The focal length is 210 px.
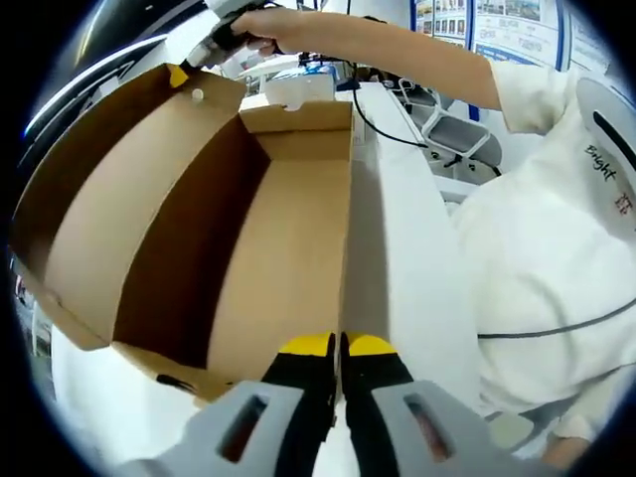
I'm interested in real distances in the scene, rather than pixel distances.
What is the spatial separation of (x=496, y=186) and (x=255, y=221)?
13.36 inches

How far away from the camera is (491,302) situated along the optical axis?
0.16 metres

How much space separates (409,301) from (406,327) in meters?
0.02

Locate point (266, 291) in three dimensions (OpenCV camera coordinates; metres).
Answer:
(-0.063, 0.048, 0.188)

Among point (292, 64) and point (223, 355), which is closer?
point (223, 355)

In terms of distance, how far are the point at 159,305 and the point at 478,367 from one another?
28.4cm

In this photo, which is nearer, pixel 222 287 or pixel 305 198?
pixel 222 287

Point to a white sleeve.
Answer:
[525,97]

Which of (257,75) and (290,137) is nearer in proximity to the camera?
(290,137)

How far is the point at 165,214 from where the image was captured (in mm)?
140

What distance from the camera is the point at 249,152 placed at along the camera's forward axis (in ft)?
0.87

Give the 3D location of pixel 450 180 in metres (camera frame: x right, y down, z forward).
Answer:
(0.248, -0.129, 0.378)

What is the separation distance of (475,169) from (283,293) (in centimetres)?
169.7

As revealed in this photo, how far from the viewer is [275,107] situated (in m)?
0.21

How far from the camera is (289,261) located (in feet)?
0.67

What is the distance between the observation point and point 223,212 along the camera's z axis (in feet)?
0.74

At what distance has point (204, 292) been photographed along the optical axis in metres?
0.19

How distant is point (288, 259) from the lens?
20.5cm
